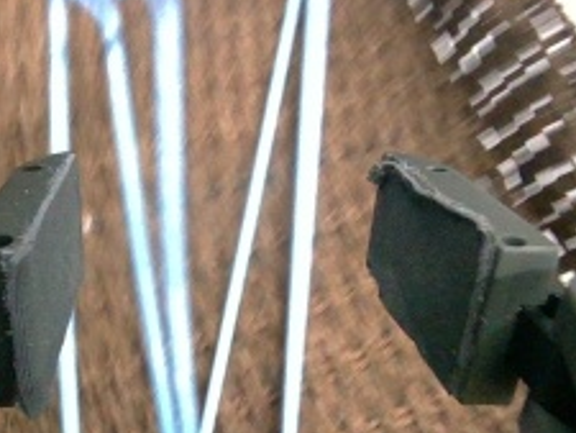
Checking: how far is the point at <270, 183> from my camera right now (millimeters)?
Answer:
Depth: 224 mm.
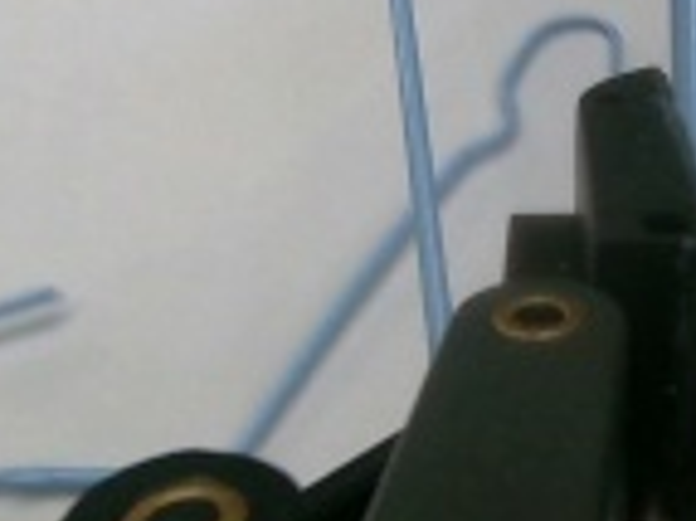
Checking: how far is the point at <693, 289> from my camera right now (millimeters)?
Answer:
Depth: 81 mm.
